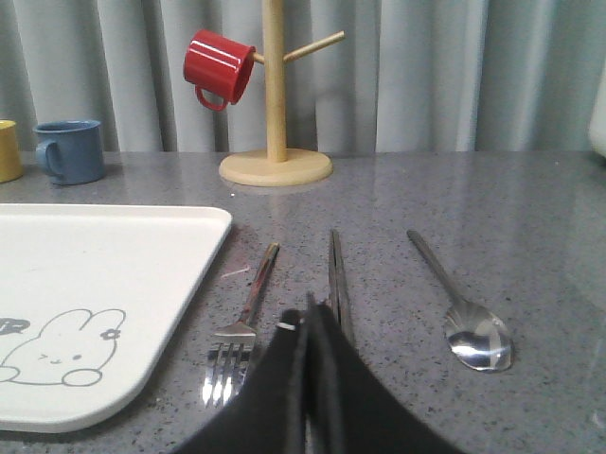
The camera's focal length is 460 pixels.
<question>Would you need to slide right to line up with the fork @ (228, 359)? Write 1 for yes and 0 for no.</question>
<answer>0</answer>
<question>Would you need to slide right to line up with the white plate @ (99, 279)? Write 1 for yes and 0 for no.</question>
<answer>0</answer>
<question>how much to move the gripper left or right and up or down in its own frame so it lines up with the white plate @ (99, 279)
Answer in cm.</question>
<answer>Left: 15.2 cm, down: 9.4 cm.</answer>
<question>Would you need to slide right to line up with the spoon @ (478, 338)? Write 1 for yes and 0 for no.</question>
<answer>1</answer>
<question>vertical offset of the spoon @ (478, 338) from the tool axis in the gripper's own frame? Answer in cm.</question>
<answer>Down: 9.2 cm.</answer>
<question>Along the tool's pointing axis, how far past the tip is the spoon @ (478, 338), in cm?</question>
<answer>Approximately 13.5 cm.</answer>
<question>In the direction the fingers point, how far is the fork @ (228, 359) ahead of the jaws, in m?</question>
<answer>Approximately 0.116 m.</answer>
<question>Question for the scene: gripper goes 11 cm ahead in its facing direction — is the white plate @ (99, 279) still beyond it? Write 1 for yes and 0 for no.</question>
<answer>1</answer>
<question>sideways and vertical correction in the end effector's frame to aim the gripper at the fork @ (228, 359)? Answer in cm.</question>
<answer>Left: 4.3 cm, down: 9.5 cm.</answer>
